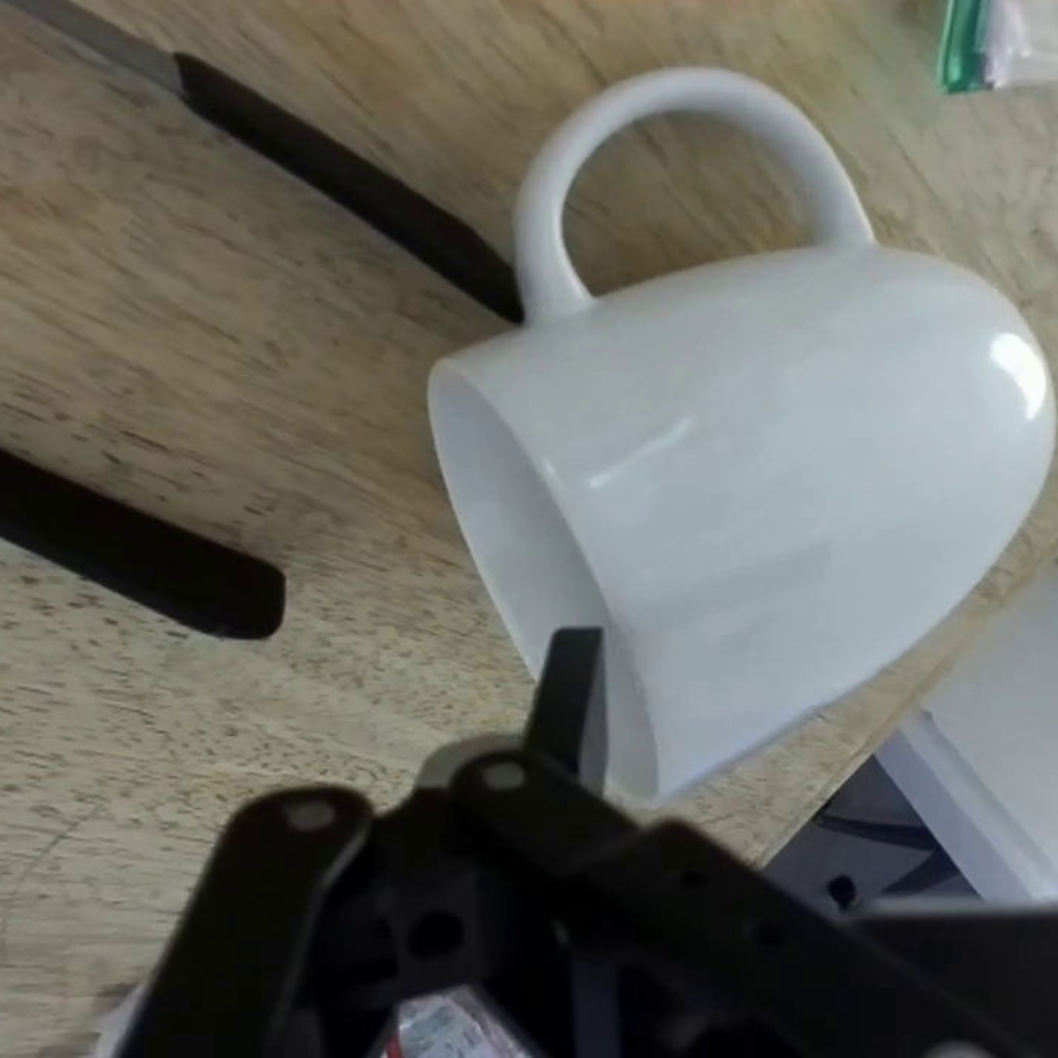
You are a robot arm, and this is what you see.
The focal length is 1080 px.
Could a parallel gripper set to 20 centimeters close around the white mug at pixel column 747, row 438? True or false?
True.

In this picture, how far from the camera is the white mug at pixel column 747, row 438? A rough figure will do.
17 centimeters.

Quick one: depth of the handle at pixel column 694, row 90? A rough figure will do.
20 centimeters.

